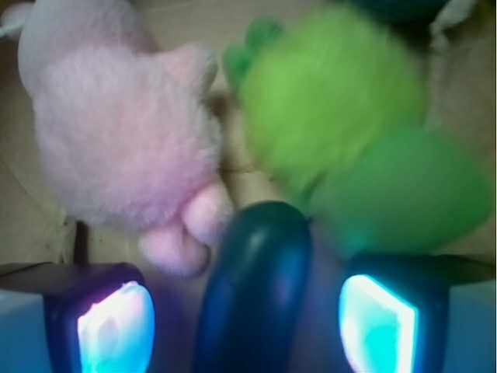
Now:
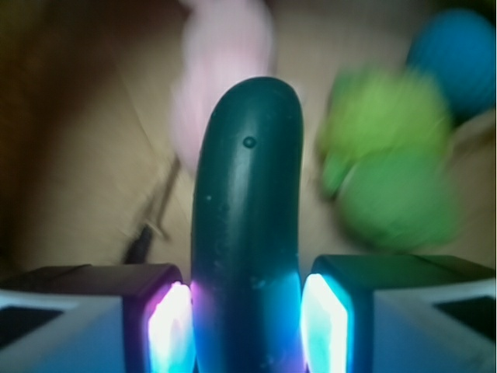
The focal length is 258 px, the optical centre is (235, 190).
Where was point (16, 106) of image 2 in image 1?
out of view
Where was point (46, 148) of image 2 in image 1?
out of view
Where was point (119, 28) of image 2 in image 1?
out of view
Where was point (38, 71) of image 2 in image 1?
out of view
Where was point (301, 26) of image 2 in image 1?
out of view
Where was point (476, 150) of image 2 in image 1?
[482, 37]
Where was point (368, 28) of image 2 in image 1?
out of view
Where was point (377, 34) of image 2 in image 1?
out of view
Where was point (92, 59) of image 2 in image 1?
out of view
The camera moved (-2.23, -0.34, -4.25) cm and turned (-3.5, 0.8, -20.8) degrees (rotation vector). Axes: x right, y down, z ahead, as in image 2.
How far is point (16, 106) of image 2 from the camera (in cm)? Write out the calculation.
Same point in image 1: out of view, so can't triangulate
Estimated depth ≈ 12.4 cm
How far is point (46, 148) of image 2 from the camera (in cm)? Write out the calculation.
Same point in image 1: out of view, so can't triangulate
Estimated depth ≈ 12.9 cm
